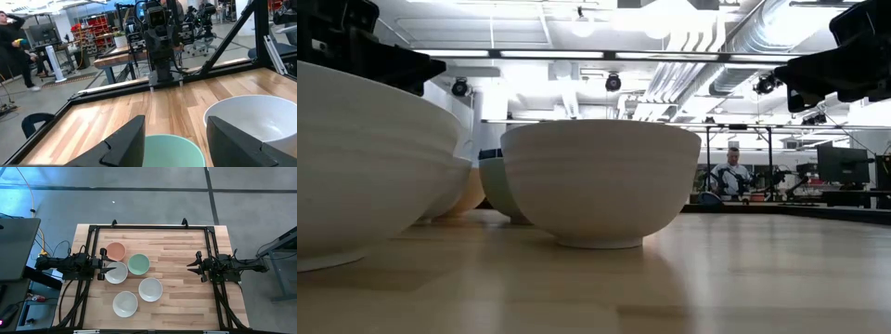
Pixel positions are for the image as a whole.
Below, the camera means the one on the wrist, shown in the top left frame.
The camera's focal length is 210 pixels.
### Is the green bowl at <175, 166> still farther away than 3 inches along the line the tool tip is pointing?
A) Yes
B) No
A)

